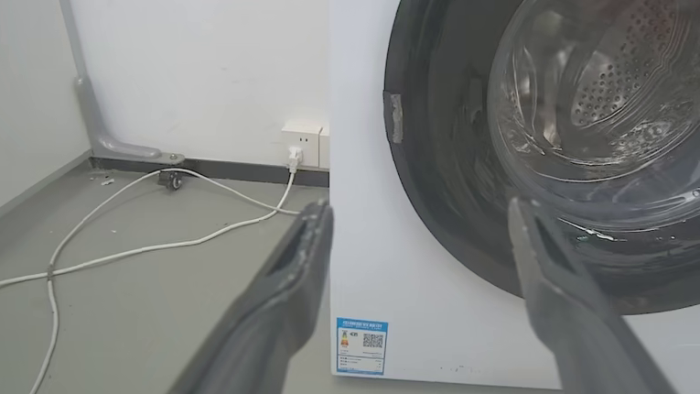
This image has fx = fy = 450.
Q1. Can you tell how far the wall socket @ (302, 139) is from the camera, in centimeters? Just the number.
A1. 117

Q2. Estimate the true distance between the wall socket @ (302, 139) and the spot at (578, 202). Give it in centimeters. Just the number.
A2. 81

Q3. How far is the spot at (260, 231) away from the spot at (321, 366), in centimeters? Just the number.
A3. 42

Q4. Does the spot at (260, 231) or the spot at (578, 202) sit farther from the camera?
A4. spot at (260, 231)

